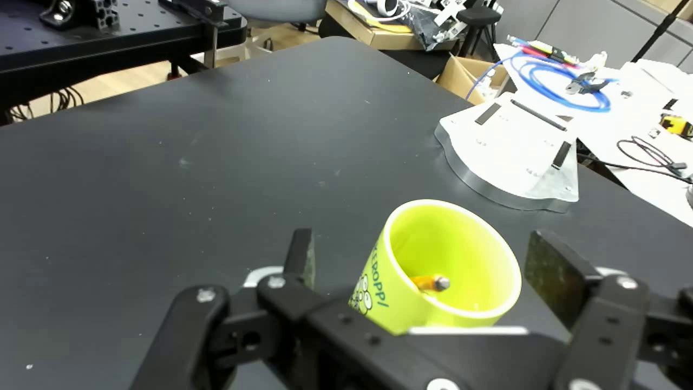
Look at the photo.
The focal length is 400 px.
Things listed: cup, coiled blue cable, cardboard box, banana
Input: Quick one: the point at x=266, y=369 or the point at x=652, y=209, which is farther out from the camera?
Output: point at x=652, y=209
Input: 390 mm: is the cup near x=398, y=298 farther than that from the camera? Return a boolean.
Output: false
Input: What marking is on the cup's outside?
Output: It has dark green printed lettering and part of a cartoon drawing.
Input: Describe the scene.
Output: A black gripper is held over a dark tabletop, with a lime-green cup between its fingers that has a small orange object inside. Behind it is a silver-grey metal piece with dark slots. Blue cable, boxes and other clutter fill the background.
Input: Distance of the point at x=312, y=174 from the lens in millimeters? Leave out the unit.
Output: 397
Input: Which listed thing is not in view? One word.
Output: Banana
